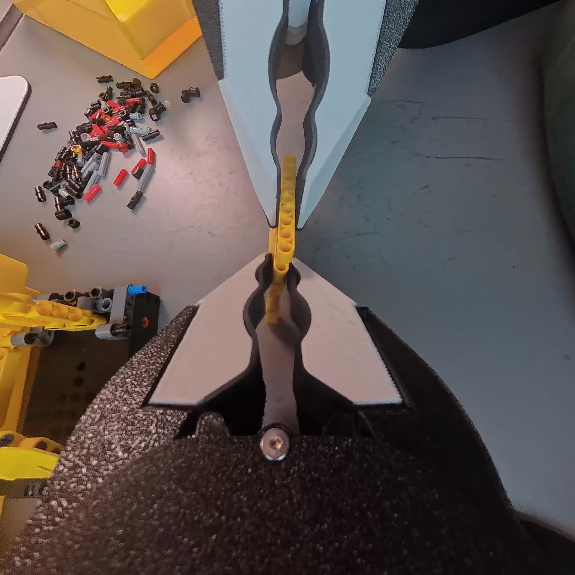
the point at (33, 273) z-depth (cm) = 19
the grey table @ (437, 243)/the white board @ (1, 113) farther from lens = white board
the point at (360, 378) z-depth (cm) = 7
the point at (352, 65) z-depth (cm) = 10
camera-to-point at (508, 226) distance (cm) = 16
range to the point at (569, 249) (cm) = 15
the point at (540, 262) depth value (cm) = 15
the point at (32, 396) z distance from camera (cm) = 14
